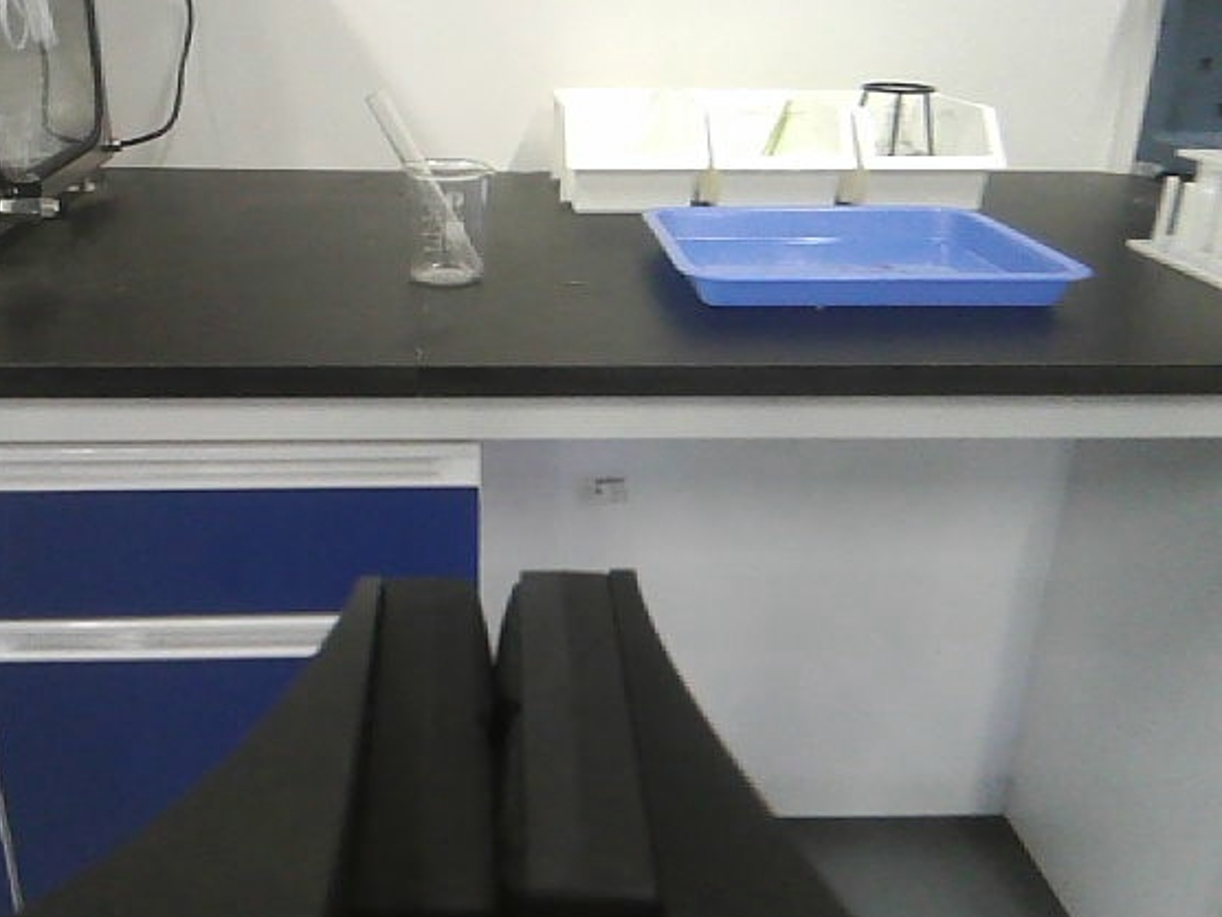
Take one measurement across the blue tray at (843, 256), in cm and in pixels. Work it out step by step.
Real span: about 32.7 cm
Edges: (669, 256), (1064, 256)
Span in the image = 1064 - 669 = 395 px
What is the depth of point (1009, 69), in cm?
141.0
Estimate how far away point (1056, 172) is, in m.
1.43
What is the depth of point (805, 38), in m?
1.39
